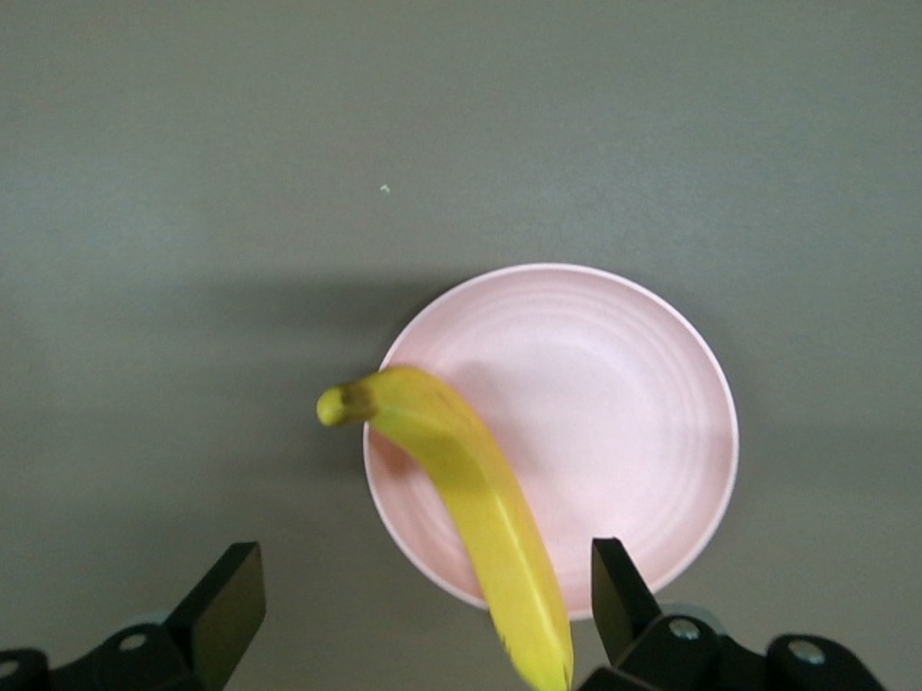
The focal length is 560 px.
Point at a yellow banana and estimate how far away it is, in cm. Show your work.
Location: (408, 403)
Edges: (367, 377), (570, 635)
Apparent size = √((570 - 367)² + (635 - 377)²) = 328 px
Physical size ≈ 14.8 cm
Depth = focal length × physical size / apparent size = 560 × 14.8 / 328 = 25.3 cm
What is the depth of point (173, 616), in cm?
11.5
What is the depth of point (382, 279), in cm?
31.0
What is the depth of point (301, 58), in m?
0.295
